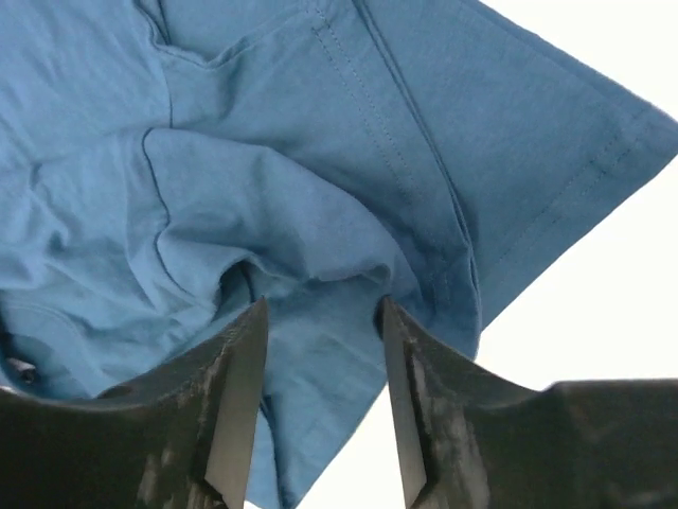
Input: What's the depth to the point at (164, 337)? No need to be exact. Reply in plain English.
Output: By my estimate, the point at (164, 337) is 10 inches from the camera.
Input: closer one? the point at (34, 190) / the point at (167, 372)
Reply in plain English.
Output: Weighing the point at (34, 190) against the point at (167, 372) for camera distance, the nearer is the point at (167, 372).
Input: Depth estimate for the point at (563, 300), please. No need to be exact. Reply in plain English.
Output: In this image, the depth of the point at (563, 300) is roughly 7 inches.
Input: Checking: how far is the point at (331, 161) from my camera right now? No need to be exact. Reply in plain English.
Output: The camera is separated from the point at (331, 161) by 8 inches.
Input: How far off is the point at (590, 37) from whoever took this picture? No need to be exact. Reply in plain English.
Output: From where the picture was taken, the point at (590, 37) is about 6 inches away.
